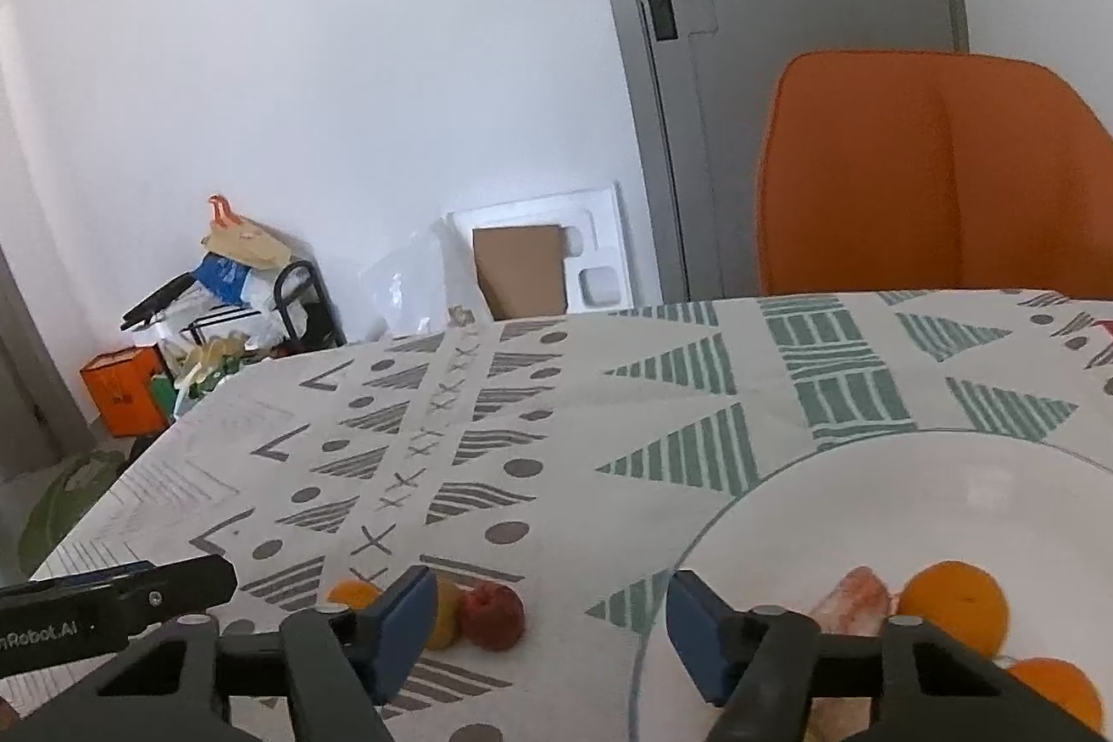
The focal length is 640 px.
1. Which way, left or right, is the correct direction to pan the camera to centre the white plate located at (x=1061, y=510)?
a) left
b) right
b
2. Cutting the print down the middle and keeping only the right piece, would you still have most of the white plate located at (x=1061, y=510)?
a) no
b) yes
b
